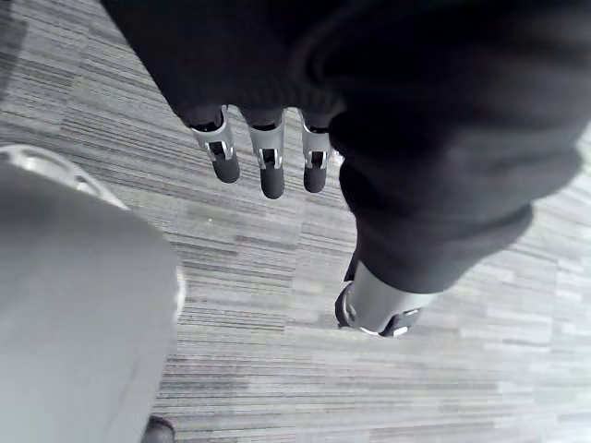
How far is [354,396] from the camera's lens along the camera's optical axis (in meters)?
0.659

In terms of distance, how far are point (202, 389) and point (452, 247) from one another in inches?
23.39

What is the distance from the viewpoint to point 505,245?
3.11 inches

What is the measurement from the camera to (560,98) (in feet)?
0.150

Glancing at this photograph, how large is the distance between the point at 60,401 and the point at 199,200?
480mm

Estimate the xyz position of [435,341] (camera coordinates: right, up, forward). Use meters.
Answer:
(0.357, -0.294, 0.752)

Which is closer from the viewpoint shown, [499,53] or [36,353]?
[499,53]

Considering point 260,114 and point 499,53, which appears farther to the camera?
point 260,114

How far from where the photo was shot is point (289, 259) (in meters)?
0.593

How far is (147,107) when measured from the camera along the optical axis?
19.41 inches

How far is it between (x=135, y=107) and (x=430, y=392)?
943mm

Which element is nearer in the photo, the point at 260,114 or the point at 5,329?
the point at 5,329

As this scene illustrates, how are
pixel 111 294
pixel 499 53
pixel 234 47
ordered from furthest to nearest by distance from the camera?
pixel 111 294, pixel 234 47, pixel 499 53

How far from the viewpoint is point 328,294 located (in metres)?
0.630

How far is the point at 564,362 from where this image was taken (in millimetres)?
971

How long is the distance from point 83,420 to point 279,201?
0.517 metres

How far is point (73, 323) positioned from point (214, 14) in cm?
9.4

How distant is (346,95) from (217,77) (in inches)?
1.56

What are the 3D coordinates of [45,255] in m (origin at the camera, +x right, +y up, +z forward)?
(-0.081, -0.007, 0.087)

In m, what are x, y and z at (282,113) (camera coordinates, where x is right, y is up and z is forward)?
(-0.010, 0.056, 0.129)

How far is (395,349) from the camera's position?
0.703m

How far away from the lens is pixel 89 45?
46.2 centimetres

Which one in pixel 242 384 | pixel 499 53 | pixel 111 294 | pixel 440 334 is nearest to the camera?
pixel 499 53
